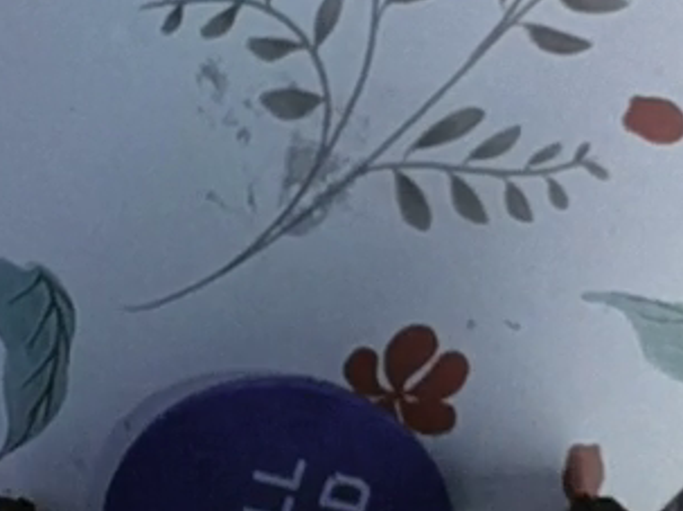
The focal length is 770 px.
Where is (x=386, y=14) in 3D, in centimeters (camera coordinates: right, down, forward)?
(0.6, -2.9, 9.0)

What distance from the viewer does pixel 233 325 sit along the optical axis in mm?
96

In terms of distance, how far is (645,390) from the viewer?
10.0 centimetres

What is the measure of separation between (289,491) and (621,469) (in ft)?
0.152

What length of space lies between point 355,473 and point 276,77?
0.051 m

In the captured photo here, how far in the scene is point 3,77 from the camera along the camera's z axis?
0.089 metres

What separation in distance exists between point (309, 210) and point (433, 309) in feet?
0.066

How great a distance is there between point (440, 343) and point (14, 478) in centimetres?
6.1

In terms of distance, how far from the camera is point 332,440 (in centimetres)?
9.5

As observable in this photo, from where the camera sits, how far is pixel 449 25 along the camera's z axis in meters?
0.091

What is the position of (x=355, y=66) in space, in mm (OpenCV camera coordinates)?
(2, -23, 91)

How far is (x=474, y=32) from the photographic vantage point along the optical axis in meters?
0.091

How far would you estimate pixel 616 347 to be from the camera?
3.90 inches

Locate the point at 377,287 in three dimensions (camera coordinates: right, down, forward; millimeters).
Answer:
(4, 4, 96)

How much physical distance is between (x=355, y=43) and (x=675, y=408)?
2.63 inches

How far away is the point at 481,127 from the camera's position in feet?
0.305

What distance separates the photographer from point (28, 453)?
97 mm

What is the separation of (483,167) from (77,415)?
2.42 inches
